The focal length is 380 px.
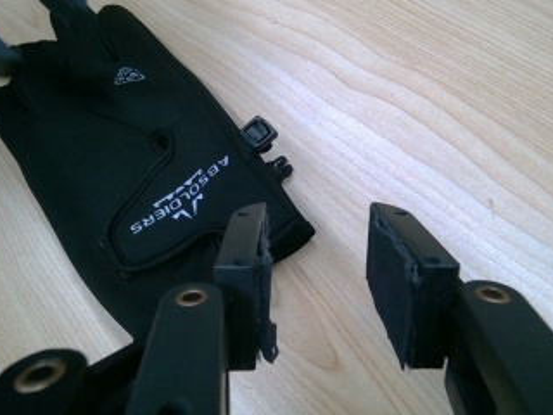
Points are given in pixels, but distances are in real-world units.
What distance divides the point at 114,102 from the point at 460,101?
177 millimetres

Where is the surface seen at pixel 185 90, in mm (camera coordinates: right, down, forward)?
(-44, -57, 184)

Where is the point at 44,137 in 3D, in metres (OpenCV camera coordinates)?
(-0.116, -0.035, 0.189)

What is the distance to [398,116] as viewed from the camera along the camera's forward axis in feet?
0.643

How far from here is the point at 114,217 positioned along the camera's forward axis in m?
0.163

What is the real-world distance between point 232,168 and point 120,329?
0.092 meters

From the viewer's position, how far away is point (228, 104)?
0.709ft

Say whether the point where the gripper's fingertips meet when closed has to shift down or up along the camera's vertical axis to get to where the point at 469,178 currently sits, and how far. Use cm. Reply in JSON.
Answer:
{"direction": "up", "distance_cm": 2.0}

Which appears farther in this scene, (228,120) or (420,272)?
(228,120)

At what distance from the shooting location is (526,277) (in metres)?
0.158

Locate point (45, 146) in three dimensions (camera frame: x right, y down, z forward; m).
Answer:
(-0.114, -0.030, 0.187)

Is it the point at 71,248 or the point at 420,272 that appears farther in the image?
the point at 71,248

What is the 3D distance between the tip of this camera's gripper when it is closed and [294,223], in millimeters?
44

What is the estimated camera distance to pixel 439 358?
75mm

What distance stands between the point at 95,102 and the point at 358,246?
148 mm

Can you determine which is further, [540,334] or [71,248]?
[71,248]

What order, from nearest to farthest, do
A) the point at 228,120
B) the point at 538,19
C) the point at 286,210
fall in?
the point at 286,210, the point at 228,120, the point at 538,19

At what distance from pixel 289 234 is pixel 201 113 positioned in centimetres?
7.1

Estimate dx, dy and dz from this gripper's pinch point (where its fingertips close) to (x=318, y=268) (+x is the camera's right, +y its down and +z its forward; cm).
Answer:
(0.8, 2.2, 6.1)

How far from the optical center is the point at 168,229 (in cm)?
15.8

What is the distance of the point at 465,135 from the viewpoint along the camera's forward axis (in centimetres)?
18.6

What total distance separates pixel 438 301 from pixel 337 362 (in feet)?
0.322

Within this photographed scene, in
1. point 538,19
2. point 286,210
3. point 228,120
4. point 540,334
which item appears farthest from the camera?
point 538,19

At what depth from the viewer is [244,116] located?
0.211 meters

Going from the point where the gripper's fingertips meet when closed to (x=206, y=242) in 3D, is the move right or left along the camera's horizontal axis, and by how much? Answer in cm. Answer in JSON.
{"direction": "left", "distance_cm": 4.1}

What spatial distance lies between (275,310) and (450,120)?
0.426 feet

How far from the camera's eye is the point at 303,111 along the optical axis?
207 millimetres
